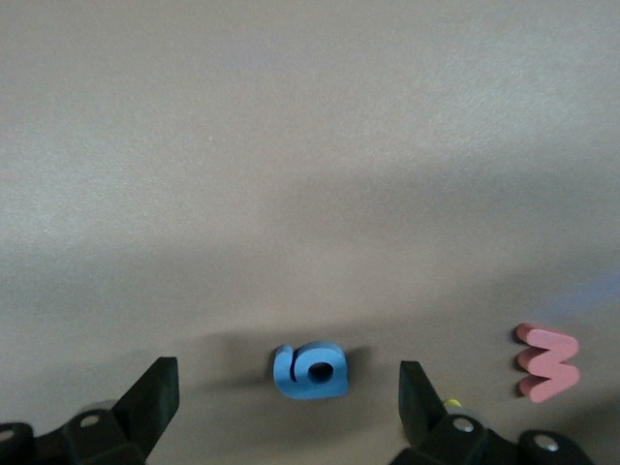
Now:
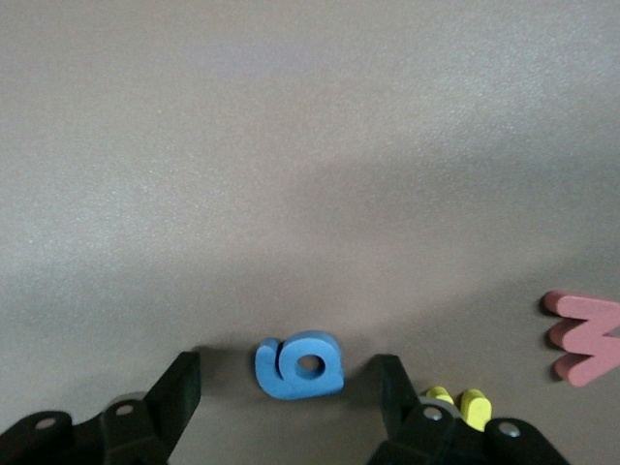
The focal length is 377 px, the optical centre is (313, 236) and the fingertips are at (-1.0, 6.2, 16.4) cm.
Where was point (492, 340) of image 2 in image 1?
[472, 360]
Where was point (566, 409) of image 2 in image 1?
[524, 420]
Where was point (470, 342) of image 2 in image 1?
[454, 360]
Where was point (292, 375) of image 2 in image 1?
[305, 378]
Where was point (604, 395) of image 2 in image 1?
[555, 410]
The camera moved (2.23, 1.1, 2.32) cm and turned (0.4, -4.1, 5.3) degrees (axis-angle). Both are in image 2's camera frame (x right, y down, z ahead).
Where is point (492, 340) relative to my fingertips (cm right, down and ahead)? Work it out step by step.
Match in image 1: (472, 360)
Lens distortion: small
With the camera's turn undone = (472, 360) rotated by (-0.4, 4.1, -5.3) degrees = (517, 350)
Shift in x = 517 - 492 = 25 px
Pixels from centre = 517 - 313 = 204 px
Depth = (focal length * move right - pixels from centre * move ahead) / shift = (377 * 2.23 - 204 * 2.32) / 25 = (840.71 - 473.28) / 25 = 367.43 / 25 = 14.7 cm
Right of the camera = (x - centre x) * depth / focal length = (492 - 313) * 14.7 / 377 = 7.0 cm
Down from the camera = (y - centre y) * depth / focal length = (340 - 236) * 14.7 / 377 = 4.1 cm
From the fingertips = (right, down, depth) - fingertips = (7.0, 4.1, 14.7) - (-1.0, 6.2, 16.4) = (8.0, -2.1, -1.7) cm
Between the fingers? no
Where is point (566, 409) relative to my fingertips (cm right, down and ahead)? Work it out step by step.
Match in image 1: (524, 420)
Lens distortion: small, but the shift is too small to rely on once the turn is undone
Depth ~ 14.9 cm
Right of the camera = (x - centre x) * depth / focal length = (566 - 313) * 14.9 / 377 = 10.0 cm
Down from the camera = (y - centre y) * depth / focal length = (409 - 236) * 14.9 / 377 = 6.8 cm
From the fingertips = (right, down, depth) - fingertips = (10.0, 6.8, 14.9) - (-1.0, 6.2, 16.4) = (11.0, 0.6, -1.5) cm
Between the fingers? no
